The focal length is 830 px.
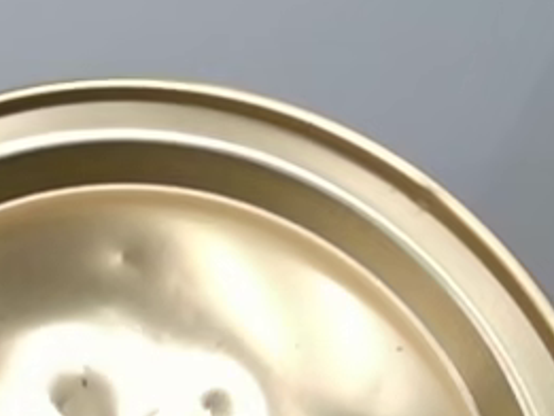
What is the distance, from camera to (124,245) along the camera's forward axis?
6.08 inches

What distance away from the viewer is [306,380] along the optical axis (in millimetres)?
150

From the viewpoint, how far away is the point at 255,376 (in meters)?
0.150

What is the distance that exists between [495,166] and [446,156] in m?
0.031

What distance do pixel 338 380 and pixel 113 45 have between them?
19.7 centimetres

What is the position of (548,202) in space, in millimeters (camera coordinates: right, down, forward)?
(138, -2, 439)

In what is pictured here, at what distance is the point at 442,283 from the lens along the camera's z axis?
149 millimetres

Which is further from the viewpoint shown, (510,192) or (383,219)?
(510,192)

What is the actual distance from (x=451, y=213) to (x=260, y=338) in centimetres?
4.1

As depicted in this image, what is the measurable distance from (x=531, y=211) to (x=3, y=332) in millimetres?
338

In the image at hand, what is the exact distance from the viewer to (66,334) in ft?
0.488

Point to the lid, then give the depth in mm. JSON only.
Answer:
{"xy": [134, 240], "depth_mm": 155}

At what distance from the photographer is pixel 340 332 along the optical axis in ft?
0.500

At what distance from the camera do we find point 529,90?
1.353ft

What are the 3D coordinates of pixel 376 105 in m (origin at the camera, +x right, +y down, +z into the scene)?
(0.043, -0.044, 0.371)

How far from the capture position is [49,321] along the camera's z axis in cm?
14.9

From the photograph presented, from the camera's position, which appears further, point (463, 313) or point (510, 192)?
point (510, 192)
